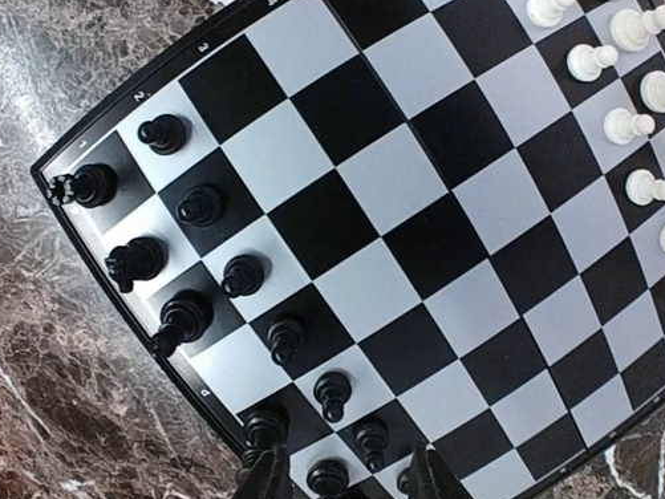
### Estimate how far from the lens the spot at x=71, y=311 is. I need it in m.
About 0.196 meters.

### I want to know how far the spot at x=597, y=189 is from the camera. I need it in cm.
About 17.1 centimeters.

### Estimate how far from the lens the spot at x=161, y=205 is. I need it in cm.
About 17.0 centimeters.

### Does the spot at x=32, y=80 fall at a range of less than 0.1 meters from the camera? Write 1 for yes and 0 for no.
0

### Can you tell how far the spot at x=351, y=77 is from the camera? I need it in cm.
About 16.1 centimeters.

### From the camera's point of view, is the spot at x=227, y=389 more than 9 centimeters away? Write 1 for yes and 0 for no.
1

